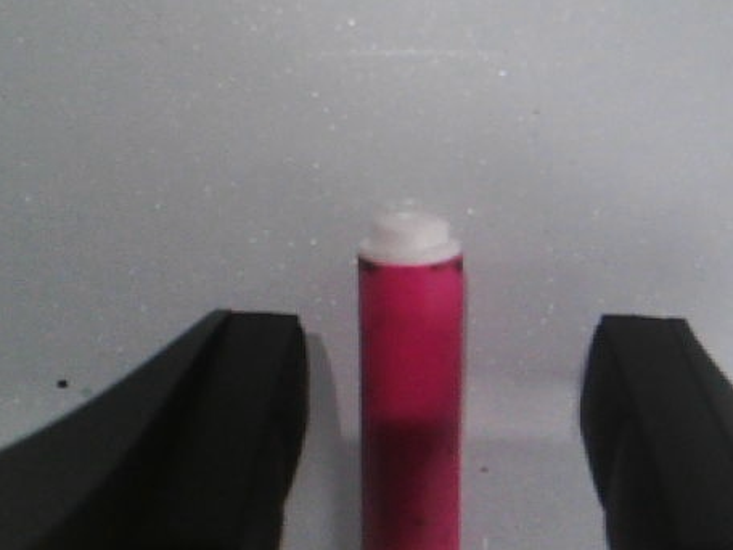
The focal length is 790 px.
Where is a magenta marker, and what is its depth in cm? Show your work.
Position in the image: (409, 262)
Edge pixels: (362, 412), (460, 412)
Size in pixels = 460 - 362 = 98 px
Physical size: about 1.5 cm
Depth = focal length * physical size / size in pixels = 790 * 1.5 / 98 = 12.1 cm
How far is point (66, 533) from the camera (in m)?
0.07
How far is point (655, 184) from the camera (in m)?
0.13
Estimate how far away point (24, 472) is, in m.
0.07
